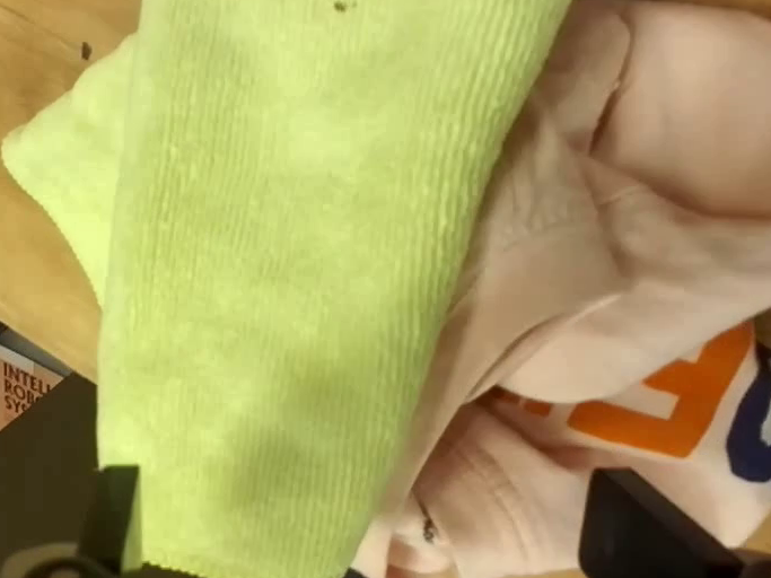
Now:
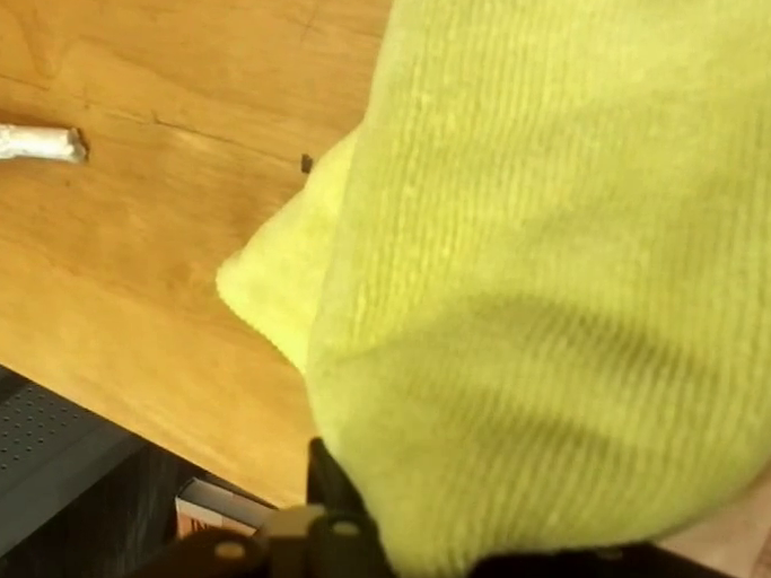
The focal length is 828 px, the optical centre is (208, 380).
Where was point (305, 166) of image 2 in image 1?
[84, 54]
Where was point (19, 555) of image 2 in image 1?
out of view
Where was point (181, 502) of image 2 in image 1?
out of view
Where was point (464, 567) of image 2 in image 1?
on the gripper
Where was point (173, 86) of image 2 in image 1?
out of view
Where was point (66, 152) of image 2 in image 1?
out of view
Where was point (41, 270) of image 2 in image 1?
out of view
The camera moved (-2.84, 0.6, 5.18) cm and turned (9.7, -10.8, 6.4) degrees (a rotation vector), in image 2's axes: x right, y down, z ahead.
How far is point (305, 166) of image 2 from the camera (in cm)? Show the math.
In image 1: (84, 54)
Lens distortion: small
Corrected for the turn = (84, 54) rotated by (-9.7, 10.8, -6.4) degrees = (217, 217)
Disparity in x = 217 − 305 = -88 px
Pixels from centre = 217 − 208 = 9 px
Depth = (focal length × move right − pixels from centre × move ahead) / disparity = (828 × (-2.84) − 9 × 5.18) / (-88) = (-2351.52 − 46.62) / (-88) = -2398.14 / (-88) = 27.3 cm
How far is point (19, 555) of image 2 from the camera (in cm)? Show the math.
In image 1: out of view, so can't triangulate
Depth by eye ≈ 123.2 cm
